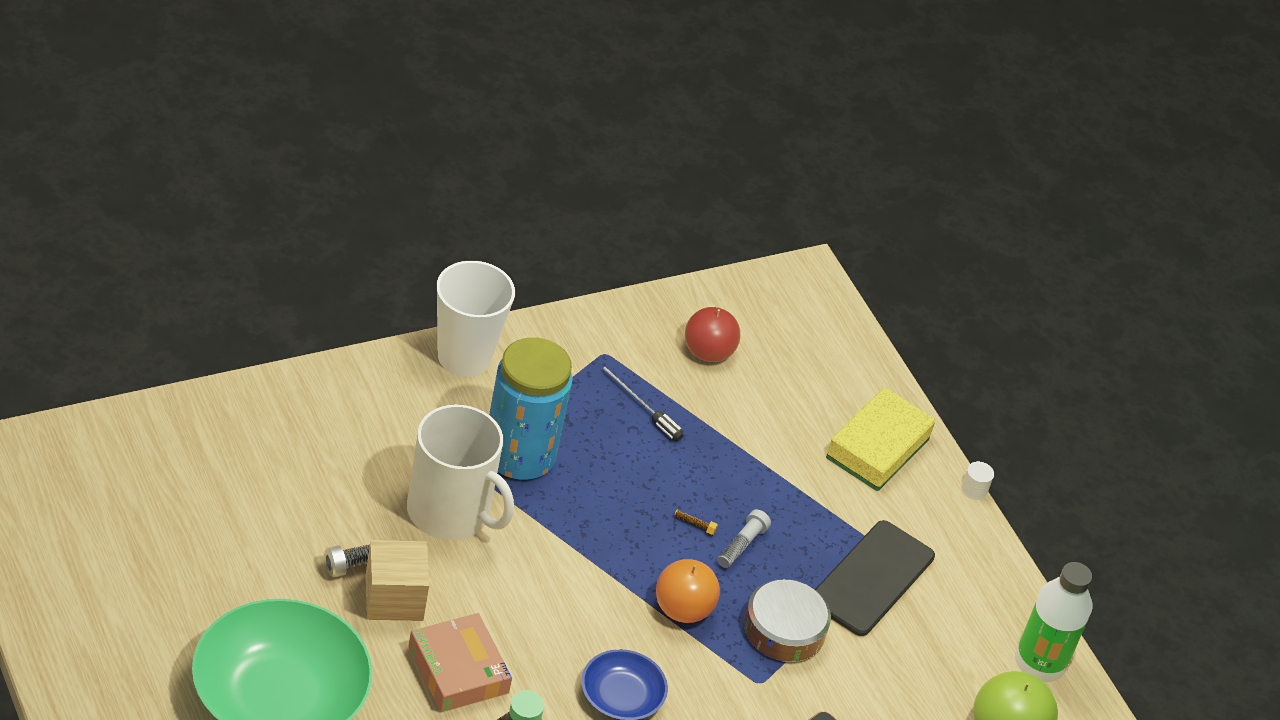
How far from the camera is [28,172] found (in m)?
4.40

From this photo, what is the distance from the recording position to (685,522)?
305.8cm

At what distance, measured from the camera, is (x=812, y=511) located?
309.6cm

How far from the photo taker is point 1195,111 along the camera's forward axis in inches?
194.10

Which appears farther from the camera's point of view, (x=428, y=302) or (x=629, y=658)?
(x=428, y=302)

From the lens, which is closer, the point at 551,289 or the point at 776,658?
the point at 776,658

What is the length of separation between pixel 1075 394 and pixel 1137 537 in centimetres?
28.0

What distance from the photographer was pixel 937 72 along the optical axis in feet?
16.05

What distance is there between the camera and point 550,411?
298.6cm

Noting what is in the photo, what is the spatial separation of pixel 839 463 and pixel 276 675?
67.1 centimetres

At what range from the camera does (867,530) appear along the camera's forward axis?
121.70 inches

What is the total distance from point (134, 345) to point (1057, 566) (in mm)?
1356

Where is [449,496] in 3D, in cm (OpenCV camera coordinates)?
(-19.1, 13.7, 294.4)

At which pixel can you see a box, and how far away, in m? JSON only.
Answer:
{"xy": [460, 662], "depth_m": 2.855}

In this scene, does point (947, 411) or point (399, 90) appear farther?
point (399, 90)

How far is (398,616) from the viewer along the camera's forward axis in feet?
9.54

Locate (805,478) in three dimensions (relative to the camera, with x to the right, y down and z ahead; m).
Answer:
(0.177, 0.126, 3.128)

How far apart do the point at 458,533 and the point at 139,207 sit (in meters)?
1.56

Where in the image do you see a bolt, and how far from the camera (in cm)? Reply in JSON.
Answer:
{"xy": [697, 522], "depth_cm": 305.0}
